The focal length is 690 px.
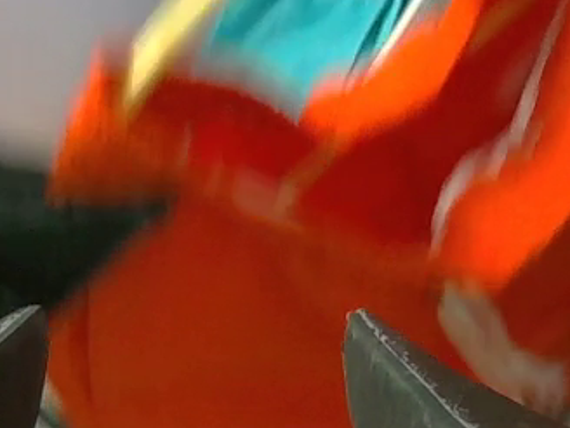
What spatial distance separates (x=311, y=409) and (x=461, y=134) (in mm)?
163

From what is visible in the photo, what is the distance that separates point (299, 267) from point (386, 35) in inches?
18.22

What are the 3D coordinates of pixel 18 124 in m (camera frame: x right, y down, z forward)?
(-0.315, -0.106, 0.783)

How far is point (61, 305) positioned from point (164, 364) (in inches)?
2.90

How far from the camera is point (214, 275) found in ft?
1.063

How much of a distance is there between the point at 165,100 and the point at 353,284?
5.31 inches

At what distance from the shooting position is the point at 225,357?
1.127 ft

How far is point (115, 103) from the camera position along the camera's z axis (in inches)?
10.00

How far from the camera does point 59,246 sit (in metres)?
0.268

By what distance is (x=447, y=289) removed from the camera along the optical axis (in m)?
0.358

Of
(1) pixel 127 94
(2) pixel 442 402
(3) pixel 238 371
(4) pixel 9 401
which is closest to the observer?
(2) pixel 442 402

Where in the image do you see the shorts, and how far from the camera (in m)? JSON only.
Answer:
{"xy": [237, 402], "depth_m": 0.358}

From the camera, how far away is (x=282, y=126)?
0.309m

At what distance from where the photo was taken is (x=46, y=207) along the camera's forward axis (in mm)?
257

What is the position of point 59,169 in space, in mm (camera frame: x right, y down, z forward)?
(-90, -18, 266)

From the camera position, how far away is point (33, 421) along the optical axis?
0.132 meters

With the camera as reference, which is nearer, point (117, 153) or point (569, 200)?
point (117, 153)

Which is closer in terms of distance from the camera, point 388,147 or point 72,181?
point 72,181
